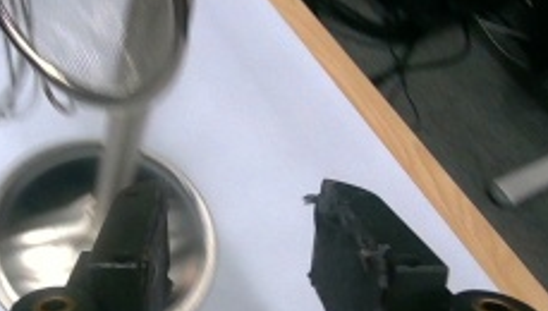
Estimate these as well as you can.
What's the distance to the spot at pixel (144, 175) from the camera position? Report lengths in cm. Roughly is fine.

35

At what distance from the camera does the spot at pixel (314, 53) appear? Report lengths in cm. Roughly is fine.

52

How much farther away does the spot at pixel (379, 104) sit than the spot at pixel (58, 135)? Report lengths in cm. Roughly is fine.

17

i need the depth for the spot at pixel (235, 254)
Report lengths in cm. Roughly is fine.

35

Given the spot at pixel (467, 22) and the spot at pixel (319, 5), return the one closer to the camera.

spot at pixel (319, 5)

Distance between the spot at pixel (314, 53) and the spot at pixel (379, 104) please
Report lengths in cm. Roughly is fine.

8

